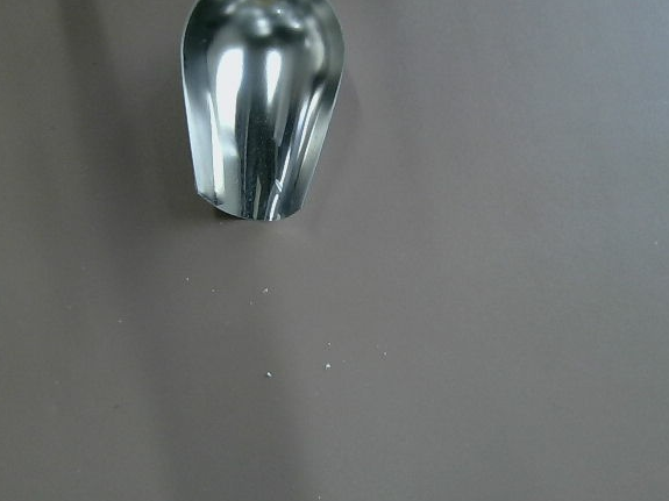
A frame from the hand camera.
Guess how far the spot at pixel (318, 300) is from the lens.
Answer: I'd estimate 13.9 inches.
Guess how far the spot at pixel (177, 493) is from the lens.
Answer: I'd estimate 14.3 inches.
Guess how far the metal scoop at (261, 90) is from the lens.
Answer: I'd estimate 12.8 inches.
Guess how far the spot at pixel (417, 487) is from the lens.
Answer: I'd estimate 13.9 inches.
Guess how far the spot at pixel (429, 198) is from the lens.
Answer: I'd estimate 13.6 inches.
Guess how far the spot at pixel (294, 92) is from the lens.
Answer: I'd estimate 12.7 inches.
the depth at the spot at pixel (289, 138)?
Answer: The depth is 12.8 inches.
What's the range from the camera to the spot at pixel (388, 240)?
Answer: Maybe 13.7 inches.
